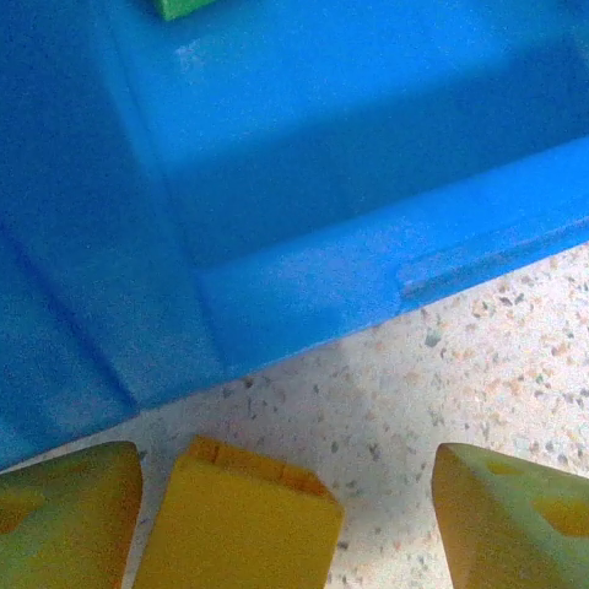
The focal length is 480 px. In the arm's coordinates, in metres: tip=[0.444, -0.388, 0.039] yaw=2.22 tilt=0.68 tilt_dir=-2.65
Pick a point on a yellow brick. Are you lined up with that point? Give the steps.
Yellow brick: pixel (236, 522)
Going straight down, the gripper lands at: (277, 459)
Offset right in the picture ≈ -0.009 m
Offset up in the picture ≈ -0.009 m
Picture right, in the arm's axes = (cos(yaw), sin(yaw)) = (cos(2.22), sin(2.22)) = (-0.605, 0.797)
Picture up, in the arm's axes = (-sin(yaw), cos(yaw)) = (-0.797, -0.605)
Move = offset right · picture right + offset up · picture up = -0.009 · (-0.605, 0.797) + (-0.009) · (-0.797, -0.605) = (0.013, -0.002) m
Goal = tip + move = (0.444, -0.388) + (0.013, -0.002) = (0.457, -0.390) m
Distance to move = √(0.013² + (-0.002)²) = 0.013 m
Lined up (within 0.02 m)? 0.013 < 0.02, so yes
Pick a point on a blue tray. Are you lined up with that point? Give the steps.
Blue tray: pixel (377, 258)
Going straight down, the gripper lands at: (277, 459)
Offset right in the picture ≈ 0.008 m
Offset up in the picture ≈ 0.033 m
Picture right, in the arm's axes = (cos(yaw), sin(yaw)) = (cos(2.22), sin(2.22)) = (-0.605, 0.797)
Picture up, in the arm's axes = (-sin(yaw), cos(yaw)) = (-0.797, -0.605)
Move = offset right · picture right + offset up · picture up = 0.008 · (-0.605, 0.797) + 0.033 · (-0.797, -0.605) = (-0.031, -0.014) m
Goal = tip + move = (0.444, -0.388) + (-0.031, -0.014) = (0.413, -0.402) m
Distance to move = √((-0.031)² + (-0.014)²) = 0.034 m
Lined up (within 0.02 m)? 0.034 ≥ 0.02, so no
